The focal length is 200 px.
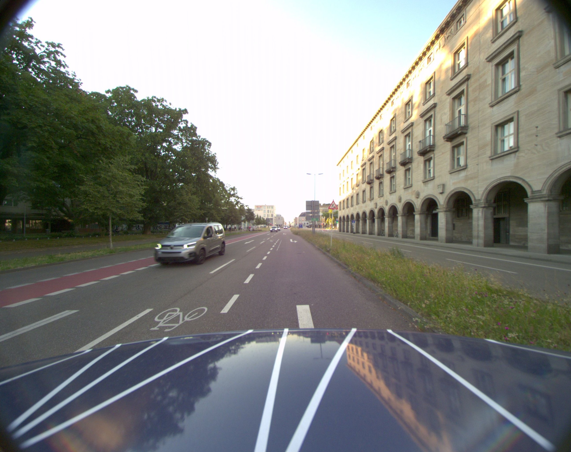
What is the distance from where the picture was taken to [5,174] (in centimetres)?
991

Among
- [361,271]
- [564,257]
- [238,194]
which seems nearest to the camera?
[361,271]

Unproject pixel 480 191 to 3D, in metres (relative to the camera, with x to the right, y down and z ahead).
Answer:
(14.81, -2.78, 15.29)

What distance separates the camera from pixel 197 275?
7189mm

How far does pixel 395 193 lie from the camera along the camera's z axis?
27434mm

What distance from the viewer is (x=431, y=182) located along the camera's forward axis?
20629 mm

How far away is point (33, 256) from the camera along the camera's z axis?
469 inches

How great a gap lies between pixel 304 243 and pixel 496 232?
1696cm

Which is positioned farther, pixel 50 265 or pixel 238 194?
pixel 238 194

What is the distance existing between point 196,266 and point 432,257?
12368 mm

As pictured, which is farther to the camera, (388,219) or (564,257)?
(388,219)

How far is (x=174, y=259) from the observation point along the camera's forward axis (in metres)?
7.83

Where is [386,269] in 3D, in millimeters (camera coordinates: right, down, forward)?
(3277, 1347, 6572)

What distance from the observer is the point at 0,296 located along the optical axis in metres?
5.32

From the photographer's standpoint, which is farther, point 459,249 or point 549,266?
point 459,249

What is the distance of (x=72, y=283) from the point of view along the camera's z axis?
6452mm

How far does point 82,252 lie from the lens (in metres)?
13.4

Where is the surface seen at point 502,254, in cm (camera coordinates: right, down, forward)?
(1320, 162, 1224)

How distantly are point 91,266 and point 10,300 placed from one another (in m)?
5.25

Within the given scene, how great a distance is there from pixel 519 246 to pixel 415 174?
11.3 meters

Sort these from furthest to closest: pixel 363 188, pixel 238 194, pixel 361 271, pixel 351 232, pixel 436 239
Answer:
1. pixel 238 194
2. pixel 351 232
3. pixel 363 188
4. pixel 436 239
5. pixel 361 271

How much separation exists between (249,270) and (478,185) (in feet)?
61.4

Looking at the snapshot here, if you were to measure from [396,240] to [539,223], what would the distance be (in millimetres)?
12826
